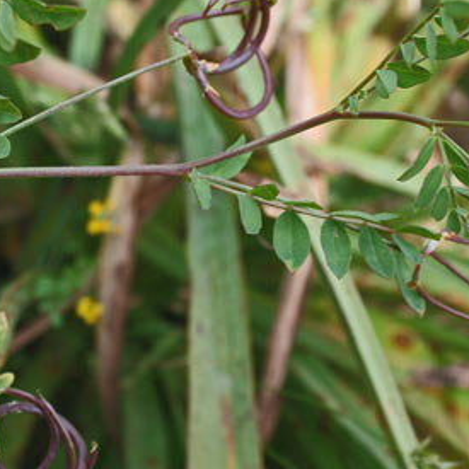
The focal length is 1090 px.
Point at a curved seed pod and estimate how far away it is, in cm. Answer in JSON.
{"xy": [243, 50], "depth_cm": 21.4}
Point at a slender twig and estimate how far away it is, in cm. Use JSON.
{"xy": [89, 94], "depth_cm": 19.5}
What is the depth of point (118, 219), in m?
0.32
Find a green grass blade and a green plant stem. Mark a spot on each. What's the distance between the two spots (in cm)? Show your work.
Green grass blade: at (219, 362), depth: about 28.4 cm
Green plant stem: at (289, 205), depth: about 20.4 cm
Gap in the image plane: about 4.2 cm
Depth gap = 28.4 - 20.4 = 8.0 cm
Straight-line distance = sqrt(gap in the image plane^2 + depth gap^2) = sqrt(4.2^2 + 8.0^2) = 9.0 cm
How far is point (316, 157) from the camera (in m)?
0.34
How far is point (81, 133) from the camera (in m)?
0.34
